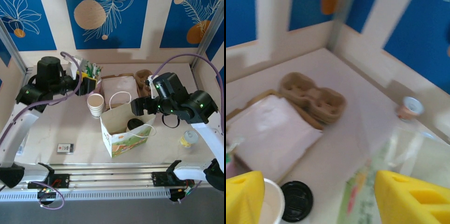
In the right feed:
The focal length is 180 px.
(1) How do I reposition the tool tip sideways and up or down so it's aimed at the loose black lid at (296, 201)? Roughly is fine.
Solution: Just 2 in to the left and 12 in down.
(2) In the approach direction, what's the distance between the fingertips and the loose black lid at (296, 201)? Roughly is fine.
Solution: Roughly 9 in ahead of the tips.
